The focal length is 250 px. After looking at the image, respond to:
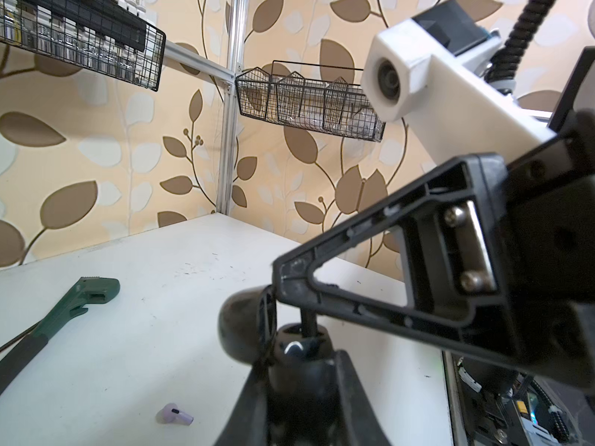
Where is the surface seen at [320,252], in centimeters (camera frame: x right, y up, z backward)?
(0.9, -1.1, -9.6)

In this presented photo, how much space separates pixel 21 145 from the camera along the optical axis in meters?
0.43

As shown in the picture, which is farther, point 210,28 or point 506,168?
point 210,28

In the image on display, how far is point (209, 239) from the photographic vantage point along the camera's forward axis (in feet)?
2.19

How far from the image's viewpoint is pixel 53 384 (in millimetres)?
279

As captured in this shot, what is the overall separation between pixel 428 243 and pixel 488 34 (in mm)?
94

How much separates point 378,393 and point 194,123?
0.75 meters

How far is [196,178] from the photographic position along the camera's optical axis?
790 mm

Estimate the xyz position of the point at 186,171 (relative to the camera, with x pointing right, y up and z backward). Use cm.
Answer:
(-32.9, 14.3, -75.1)

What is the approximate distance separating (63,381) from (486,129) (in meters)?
0.43

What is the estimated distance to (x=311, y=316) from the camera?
3.55 inches

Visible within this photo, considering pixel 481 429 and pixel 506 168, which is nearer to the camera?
pixel 506 168

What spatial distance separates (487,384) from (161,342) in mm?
460

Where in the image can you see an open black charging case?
(297,346)

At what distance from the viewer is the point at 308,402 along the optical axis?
66 millimetres

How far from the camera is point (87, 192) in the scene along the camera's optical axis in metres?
0.54

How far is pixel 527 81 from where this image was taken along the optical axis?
512 millimetres

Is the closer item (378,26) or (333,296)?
(333,296)
